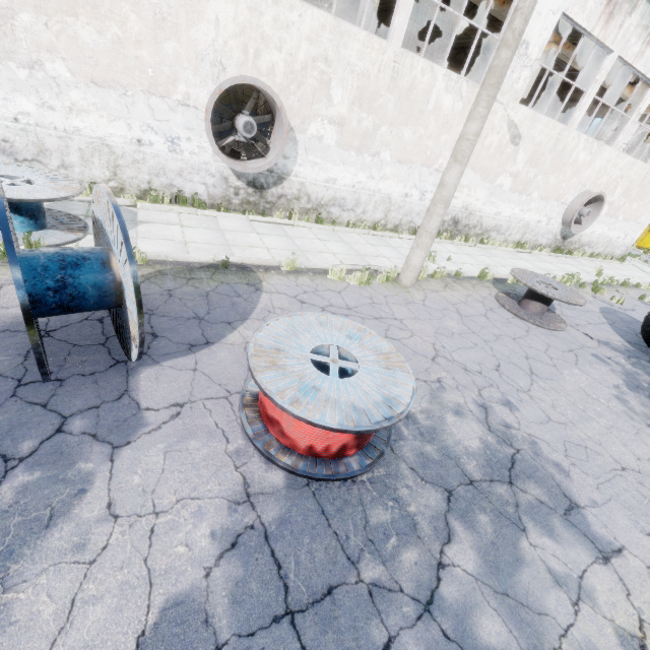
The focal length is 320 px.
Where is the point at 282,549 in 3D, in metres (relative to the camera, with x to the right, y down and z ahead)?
(-0.38, 2.04, 2.94)

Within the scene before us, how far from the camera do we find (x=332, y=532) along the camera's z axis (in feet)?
10.4

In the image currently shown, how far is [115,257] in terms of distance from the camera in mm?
3674

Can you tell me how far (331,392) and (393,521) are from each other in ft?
4.89

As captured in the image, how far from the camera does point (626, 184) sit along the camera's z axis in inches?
709

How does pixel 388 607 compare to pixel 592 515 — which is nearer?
pixel 388 607

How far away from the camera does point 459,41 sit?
23.9 meters

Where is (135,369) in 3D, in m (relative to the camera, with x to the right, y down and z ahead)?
(-2.45, 0.57, 4.21)

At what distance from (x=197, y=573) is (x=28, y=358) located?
3282mm

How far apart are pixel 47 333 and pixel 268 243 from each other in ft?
18.4

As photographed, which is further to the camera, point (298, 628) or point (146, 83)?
point (146, 83)

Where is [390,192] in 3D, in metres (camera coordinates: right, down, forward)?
(2.48, -5.01, 12.28)

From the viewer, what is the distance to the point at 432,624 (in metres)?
2.77

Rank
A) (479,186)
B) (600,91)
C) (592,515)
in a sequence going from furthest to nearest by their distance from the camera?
(600,91), (479,186), (592,515)

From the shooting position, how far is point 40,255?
3.30 meters

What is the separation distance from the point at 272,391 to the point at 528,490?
11.9 feet

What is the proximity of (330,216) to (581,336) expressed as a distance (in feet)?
28.4

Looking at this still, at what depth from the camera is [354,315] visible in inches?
269

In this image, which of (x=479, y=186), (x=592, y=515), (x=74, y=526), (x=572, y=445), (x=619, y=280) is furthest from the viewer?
(x=619, y=280)

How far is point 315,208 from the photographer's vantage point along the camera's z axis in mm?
11445

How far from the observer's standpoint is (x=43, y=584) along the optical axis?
7.78ft

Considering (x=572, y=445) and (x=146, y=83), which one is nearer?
(x=572, y=445)

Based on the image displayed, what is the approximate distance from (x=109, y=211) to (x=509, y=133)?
48.9ft
